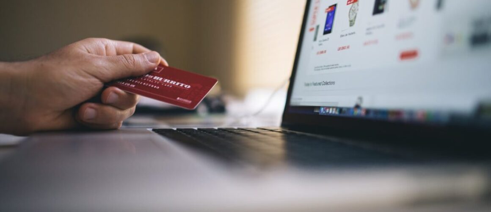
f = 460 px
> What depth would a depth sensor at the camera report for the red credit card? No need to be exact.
about 367 millimeters
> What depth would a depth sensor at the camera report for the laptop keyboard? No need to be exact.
about 259 millimeters
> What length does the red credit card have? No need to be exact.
about 84 millimeters
